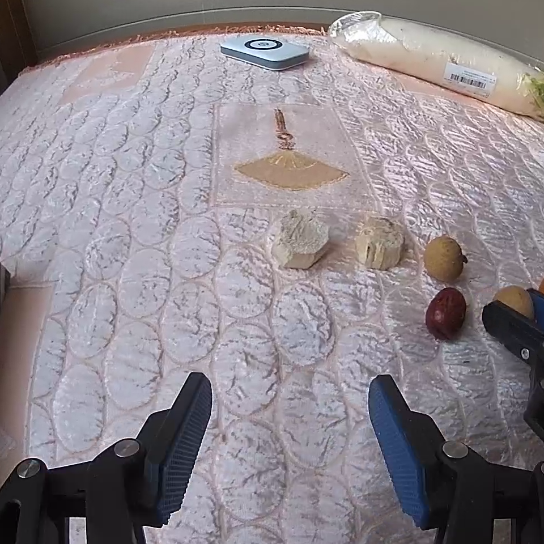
* **the pale rough chunk located at (300, 242) real width:** 2.6 centimetres
* **camera range to the dark red date-like fruit located at (445, 314):** 16.3 centimetres
